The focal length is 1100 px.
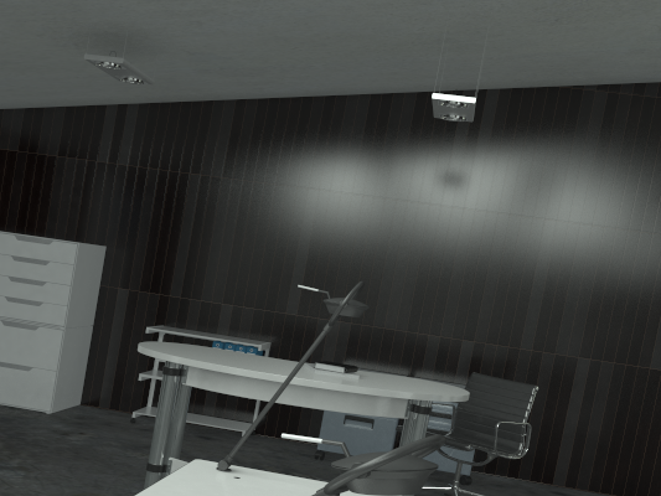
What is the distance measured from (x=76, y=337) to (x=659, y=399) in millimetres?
3937

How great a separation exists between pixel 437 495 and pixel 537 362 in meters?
1.44

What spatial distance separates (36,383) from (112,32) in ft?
8.65

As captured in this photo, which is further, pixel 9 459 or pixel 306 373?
pixel 9 459

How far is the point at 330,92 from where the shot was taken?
7.60 meters

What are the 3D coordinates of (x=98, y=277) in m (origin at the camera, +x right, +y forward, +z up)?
(-1.65, 7.75, -0.20)

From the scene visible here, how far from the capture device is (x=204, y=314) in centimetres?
773

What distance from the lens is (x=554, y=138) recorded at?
753 centimetres

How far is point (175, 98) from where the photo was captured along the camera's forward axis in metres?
7.70

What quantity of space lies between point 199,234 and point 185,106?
3.01 feet

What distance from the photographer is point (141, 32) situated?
5.78 meters

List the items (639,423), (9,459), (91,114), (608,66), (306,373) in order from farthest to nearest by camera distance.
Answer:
(91,114)
(639,423)
(608,66)
(9,459)
(306,373)

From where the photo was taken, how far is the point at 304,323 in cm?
765

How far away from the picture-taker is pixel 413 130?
7.64 metres

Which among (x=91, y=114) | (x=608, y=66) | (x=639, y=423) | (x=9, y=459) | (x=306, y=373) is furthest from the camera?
(x=91, y=114)

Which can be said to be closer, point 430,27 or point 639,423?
point 430,27

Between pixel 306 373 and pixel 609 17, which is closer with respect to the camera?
pixel 306 373

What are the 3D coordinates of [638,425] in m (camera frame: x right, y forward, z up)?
(2.03, 7.40, -1.18)

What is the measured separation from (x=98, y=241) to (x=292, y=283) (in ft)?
4.72

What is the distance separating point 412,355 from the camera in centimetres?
756

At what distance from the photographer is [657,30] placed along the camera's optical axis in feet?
19.8

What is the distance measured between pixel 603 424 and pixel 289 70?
3.12 meters

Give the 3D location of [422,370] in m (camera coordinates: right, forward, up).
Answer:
(0.63, 7.55, -0.84)
